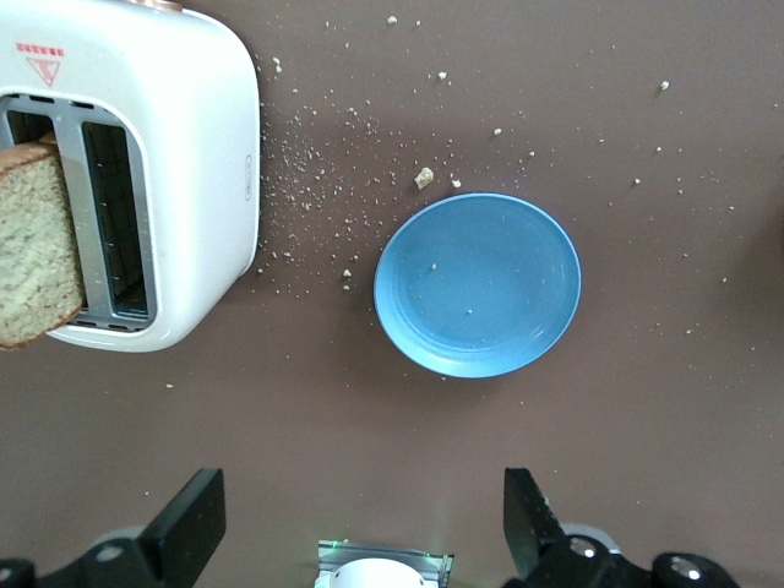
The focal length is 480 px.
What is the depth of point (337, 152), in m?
0.42
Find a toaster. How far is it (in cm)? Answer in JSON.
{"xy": [142, 86], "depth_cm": 25.6}
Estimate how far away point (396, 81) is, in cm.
39.6
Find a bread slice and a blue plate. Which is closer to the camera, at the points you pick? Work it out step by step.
Bread slice: pixel (42, 290), depth: about 29.0 cm
Blue plate: pixel (478, 293), depth: about 47.9 cm
Depths: 29.0 < 47.9
Closer: bread slice
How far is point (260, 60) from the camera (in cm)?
39.2
